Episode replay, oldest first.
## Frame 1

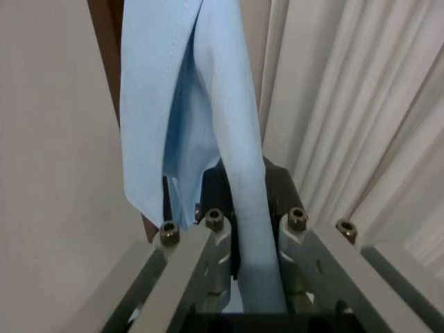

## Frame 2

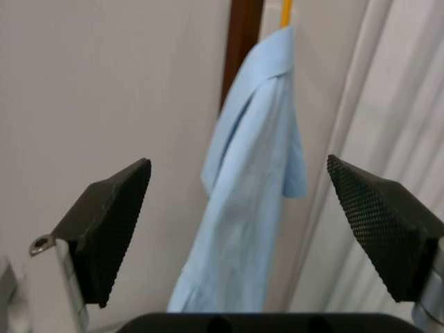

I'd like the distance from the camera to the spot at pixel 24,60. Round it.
0.34 m

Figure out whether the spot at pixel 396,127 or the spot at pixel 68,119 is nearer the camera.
the spot at pixel 68,119

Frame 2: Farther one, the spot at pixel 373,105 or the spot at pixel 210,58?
the spot at pixel 373,105

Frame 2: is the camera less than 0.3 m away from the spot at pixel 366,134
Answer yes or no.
no

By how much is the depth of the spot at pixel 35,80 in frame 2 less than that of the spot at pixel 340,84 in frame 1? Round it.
0.11 m

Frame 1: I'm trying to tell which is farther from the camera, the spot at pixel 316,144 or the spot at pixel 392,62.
the spot at pixel 316,144

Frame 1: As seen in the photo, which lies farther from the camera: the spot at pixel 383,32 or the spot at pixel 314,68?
the spot at pixel 314,68

